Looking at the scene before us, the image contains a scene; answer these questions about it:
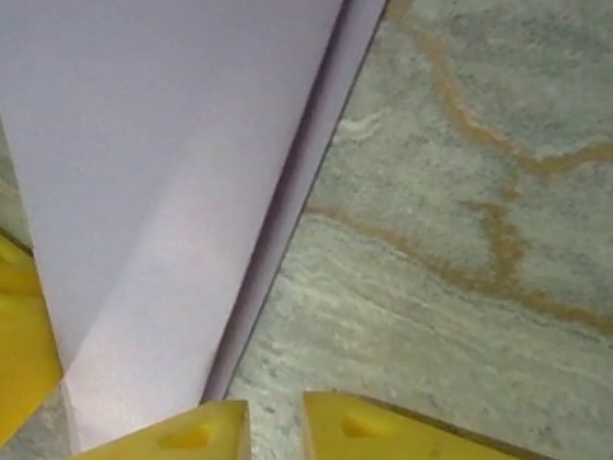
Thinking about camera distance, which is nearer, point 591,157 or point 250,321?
point 591,157

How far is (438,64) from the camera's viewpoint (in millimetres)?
72

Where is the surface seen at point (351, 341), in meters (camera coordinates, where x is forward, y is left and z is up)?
(0.093, -0.005, -0.014)

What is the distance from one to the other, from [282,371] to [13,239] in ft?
0.23

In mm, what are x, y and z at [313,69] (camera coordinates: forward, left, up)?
(82, -1, 18)

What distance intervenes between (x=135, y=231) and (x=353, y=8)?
0.178ft

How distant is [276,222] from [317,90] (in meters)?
0.02

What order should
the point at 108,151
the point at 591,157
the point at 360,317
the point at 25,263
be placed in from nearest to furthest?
the point at 591,157 → the point at 360,317 → the point at 108,151 → the point at 25,263

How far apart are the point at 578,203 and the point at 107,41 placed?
0.226 feet

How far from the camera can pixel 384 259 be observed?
85mm

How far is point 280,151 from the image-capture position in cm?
8.9

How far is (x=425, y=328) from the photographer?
0.09 metres

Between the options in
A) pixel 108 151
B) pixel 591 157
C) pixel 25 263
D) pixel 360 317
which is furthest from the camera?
pixel 25 263

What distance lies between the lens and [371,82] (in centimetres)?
7.8

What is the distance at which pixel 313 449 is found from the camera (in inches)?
3.13

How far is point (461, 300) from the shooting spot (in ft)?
0.26

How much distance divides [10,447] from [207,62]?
0.13m

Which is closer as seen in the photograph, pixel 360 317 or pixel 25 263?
pixel 360 317

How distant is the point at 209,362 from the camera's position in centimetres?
11.3

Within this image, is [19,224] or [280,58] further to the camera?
[19,224]

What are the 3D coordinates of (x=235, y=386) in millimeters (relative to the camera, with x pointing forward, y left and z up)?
(112, 11, -23)

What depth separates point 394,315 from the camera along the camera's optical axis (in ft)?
0.29

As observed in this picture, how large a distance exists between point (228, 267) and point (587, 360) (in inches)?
1.92
